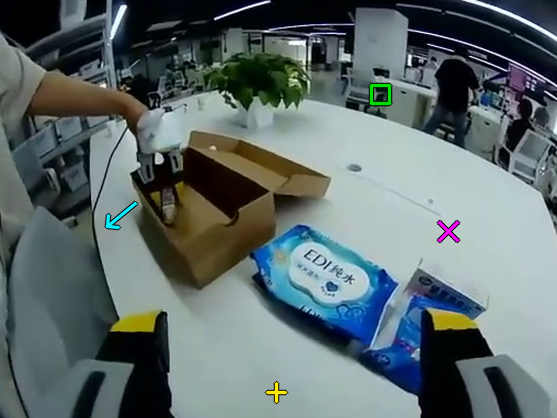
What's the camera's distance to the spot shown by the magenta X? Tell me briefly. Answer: 36.6 centimeters from the camera.
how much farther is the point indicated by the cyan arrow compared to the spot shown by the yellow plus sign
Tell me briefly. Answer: 22.8 centimeters, approximately.
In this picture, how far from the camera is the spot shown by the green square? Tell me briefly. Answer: Looks like 279.5 centimeters.
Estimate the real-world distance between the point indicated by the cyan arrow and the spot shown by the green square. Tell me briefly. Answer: It comes to 344.9 centimeters.
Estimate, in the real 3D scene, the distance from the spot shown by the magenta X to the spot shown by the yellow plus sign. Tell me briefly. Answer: Somewhere around 41.5 centimeters.
